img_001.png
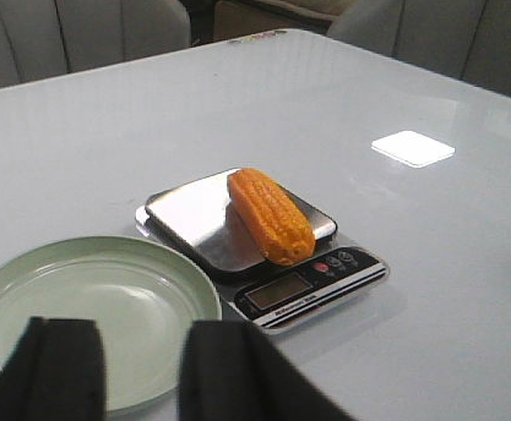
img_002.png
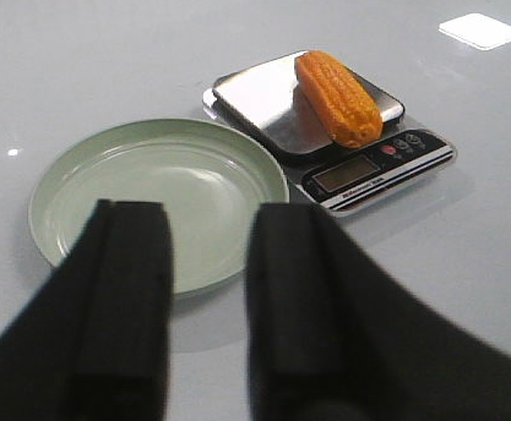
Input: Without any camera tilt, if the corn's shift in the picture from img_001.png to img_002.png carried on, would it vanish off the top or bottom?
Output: Top.
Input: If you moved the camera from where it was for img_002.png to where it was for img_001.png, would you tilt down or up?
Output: Up.
